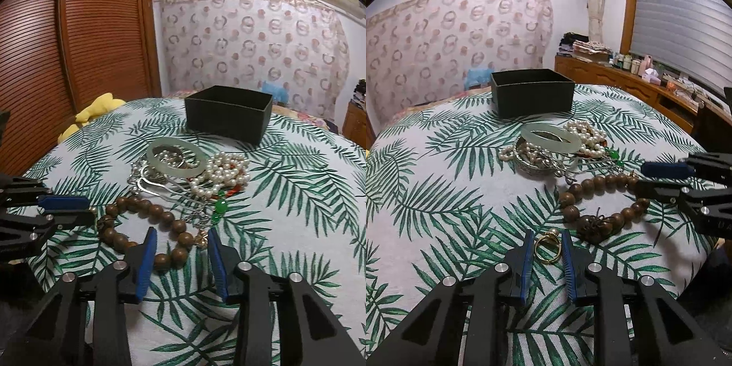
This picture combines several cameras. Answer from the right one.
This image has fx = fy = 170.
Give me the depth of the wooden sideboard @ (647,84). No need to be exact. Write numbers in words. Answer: one hundred two centimetres
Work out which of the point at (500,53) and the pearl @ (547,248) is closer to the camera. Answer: the pearl @ (547,248)
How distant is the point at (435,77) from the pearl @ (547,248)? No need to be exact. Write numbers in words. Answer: two hundred nineteen centimetres
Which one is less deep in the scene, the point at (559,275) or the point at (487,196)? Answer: the point at (559,275)
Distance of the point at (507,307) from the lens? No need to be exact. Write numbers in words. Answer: nine centimetres
